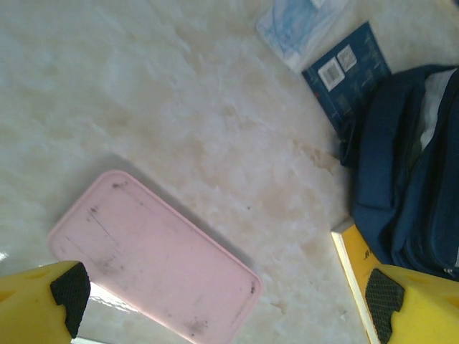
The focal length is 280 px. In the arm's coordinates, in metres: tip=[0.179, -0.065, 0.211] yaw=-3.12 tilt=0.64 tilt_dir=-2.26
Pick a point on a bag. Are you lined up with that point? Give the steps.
Bag: at (405, 211)
Where the gripper would land if lowered straight down: (140, 214)
Gap right in the picture ≈ 0.286 m
Gap up in the picture ≈ -0.005 m
Picture right, in the arm's axes = (cos(yaw), sin(yaw)) = (cos(-3.12), sin(-3.12)) = (-1.000, -0.022)
Picture up, in the arm's axes = (-sin(yaw), cos(yaw)) = (0.022, -1.000)
Move = gap right × picture right + gap up × picture up = 0.286 × (-1.000, -0.022) + (-0.005) × (0.022, -1.000) = (-0.286, -0.001) m
Target = tip + move = (0.179, -0.065) + (-0.286, -0.001) = (-0.107, -0.066) m
Length of the move = √((-0.286)² + (-0.001)²) = 0.286 m
Lined up (within 0.02 m)? 0.286 ≥ 0.02, so no
